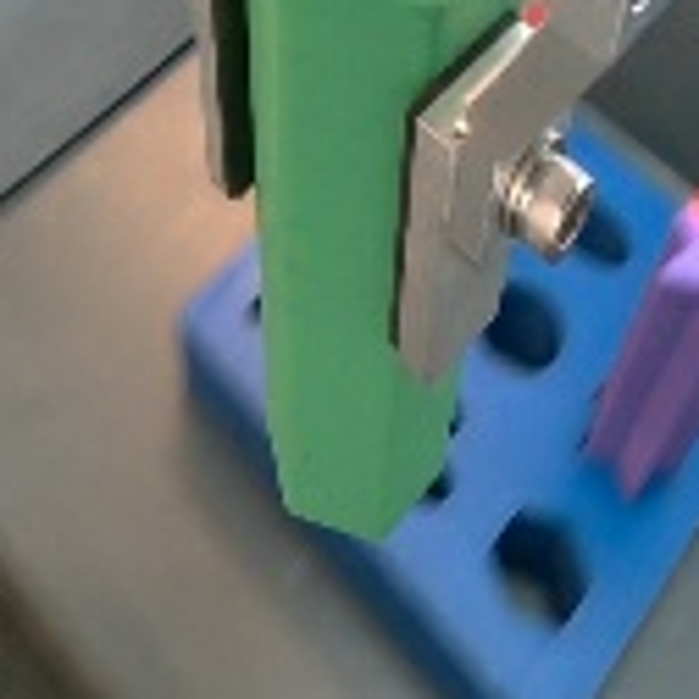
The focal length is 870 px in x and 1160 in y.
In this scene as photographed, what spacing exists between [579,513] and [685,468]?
0.056m

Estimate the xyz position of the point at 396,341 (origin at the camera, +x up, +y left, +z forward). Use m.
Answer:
(0.001, -0.007, 0.137)

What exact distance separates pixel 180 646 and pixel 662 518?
0.742ft

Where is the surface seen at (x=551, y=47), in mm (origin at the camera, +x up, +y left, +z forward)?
(27, -24, 104)

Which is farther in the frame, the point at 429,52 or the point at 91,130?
the point at 91,130

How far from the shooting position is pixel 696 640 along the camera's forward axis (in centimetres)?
42.4

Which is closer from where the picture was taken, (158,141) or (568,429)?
(568,429)

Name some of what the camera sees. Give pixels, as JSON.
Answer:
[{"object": "board", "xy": [546, 624]}]

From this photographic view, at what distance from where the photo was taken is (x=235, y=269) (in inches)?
17.23

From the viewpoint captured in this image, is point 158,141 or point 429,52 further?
point 158,141

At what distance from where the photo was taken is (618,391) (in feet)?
1.223

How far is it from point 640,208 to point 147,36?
313 millimetres

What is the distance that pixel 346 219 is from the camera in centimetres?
12.9

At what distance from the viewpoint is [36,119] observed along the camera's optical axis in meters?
0.517

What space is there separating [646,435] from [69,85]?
368 mm

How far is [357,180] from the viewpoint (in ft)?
0.411

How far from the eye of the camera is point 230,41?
139 mm

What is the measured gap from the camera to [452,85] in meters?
0.114
